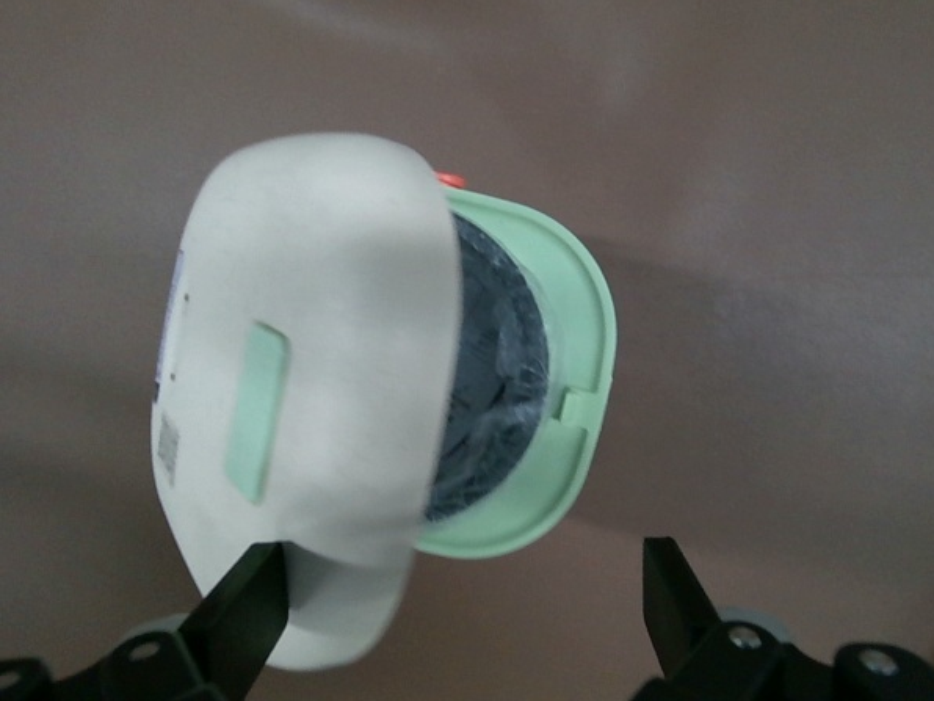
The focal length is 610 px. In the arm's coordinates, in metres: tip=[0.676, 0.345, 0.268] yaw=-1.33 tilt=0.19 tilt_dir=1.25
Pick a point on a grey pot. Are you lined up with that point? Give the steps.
Grey pot: pixel (494, 364)
Spot straight below the gripper: (513, 465)
Error right in the image: about -0.005 m
Error up in the image: about 0.038 m
Image right, in the arm's axes = (cos(yaw), sin(yaw)) = (cos(-1.33), sin(-1.33)) = (0.238, -0.971)
Image up, in the arm's axes = (-sin(yaw), cos(yaw)) = (0.971, 0.238)
Move = error right * image right + error up * image up = -0.005 * (0.238, -0.971) + 0.038 * (0.971, 0.238) = (0.036, 0.014) m
Goal = tip + move = (0.676, 0.345) + (0.036, 0.014) = (0.712, 0.359) m
Length of the move = sqrt(0.036^2 + 0.014^2) = 0.039 m
Lined up (within 0.02 m)? 0.039 >= 0.02, so no
